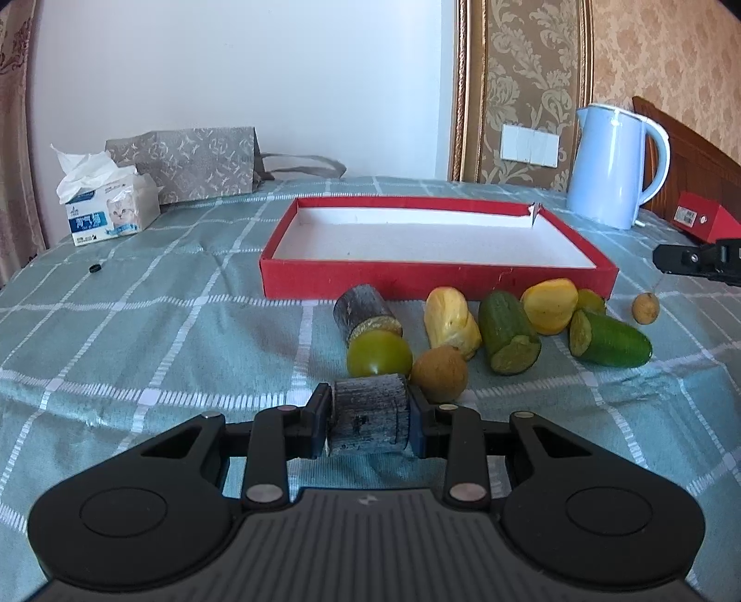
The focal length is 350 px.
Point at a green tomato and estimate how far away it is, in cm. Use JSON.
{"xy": [376, 352], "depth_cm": 17.0}
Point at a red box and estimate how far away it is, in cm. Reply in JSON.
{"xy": [402, 245], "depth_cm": 35.3}
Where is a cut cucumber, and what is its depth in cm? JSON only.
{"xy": [600, 339], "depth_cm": 18.6}
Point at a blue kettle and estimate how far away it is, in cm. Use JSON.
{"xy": [605, 189], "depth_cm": 50.1}
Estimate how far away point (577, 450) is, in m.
0.070
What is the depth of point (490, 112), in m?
0.690
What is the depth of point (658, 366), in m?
0.194
